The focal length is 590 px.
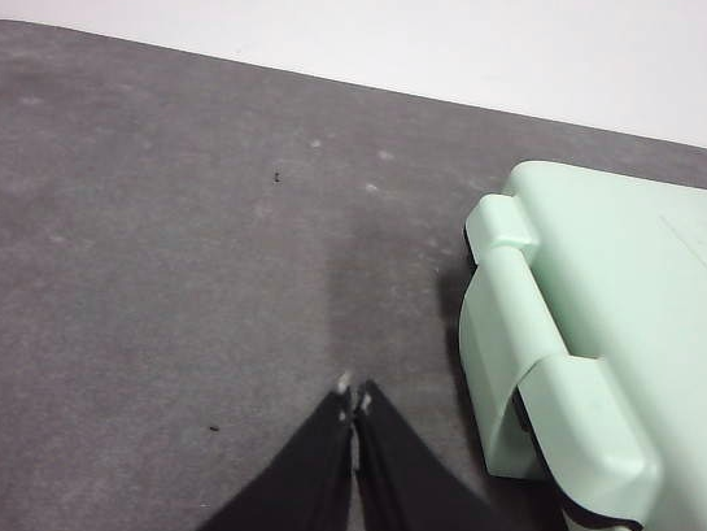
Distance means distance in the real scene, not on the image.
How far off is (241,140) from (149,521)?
34.2cm

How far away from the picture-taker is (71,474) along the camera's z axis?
224 millimetres

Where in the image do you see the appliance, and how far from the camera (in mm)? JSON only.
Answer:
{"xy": [619, 338], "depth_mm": 215}

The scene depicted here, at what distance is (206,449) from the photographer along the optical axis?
0.801ft

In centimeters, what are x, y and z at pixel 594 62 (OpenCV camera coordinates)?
(27.8, -23.4, 68.0)

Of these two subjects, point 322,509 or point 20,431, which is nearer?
point 322,509

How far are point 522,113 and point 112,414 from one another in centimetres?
61.1

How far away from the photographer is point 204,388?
0.270 meters

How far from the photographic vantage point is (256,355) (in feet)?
0.965

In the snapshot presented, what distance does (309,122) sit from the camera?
561mm

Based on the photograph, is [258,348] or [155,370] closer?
[155,370]

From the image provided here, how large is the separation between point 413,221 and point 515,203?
135mm

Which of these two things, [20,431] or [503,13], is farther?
[503,13]

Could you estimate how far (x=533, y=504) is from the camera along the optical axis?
0.827ft

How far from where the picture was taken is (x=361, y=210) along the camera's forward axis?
17.14 inches

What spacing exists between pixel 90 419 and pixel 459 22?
57.0 cm

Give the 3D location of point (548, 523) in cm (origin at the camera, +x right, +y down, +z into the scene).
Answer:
(8.1, 10.7, 24.6)

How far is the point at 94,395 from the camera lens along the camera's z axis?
25.5 cm
